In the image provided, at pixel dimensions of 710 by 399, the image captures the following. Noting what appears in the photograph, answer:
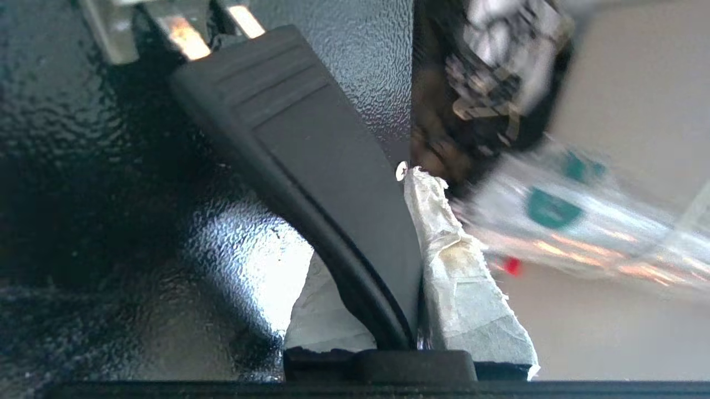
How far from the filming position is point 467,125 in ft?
2.522

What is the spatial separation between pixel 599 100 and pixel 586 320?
17.93 inches

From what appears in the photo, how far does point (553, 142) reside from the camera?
0.796 meters

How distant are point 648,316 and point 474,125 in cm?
47.9

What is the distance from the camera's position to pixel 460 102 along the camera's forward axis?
73.4 cm

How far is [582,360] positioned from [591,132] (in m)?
0.458

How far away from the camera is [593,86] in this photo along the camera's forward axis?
0.764 metres

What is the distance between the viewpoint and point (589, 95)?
0.766m

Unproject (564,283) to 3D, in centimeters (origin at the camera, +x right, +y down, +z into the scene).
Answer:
(42.0, 16.3, 71.5)

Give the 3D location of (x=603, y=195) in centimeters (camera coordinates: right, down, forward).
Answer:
(40.9, -1.1, 58.4)

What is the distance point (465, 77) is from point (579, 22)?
33.9 centimetres

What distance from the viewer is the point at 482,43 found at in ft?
2.388

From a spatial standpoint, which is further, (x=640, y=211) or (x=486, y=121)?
(x=486, y=121)

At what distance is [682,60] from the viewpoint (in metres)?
0.670

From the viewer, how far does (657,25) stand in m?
0.705

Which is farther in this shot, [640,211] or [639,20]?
[639,20]

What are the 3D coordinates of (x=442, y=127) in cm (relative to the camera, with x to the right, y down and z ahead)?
(17.8, -15.6, 73.7)

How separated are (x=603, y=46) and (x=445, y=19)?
1.257ft

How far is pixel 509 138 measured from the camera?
0.833 meters

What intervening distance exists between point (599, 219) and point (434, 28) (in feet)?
1.424
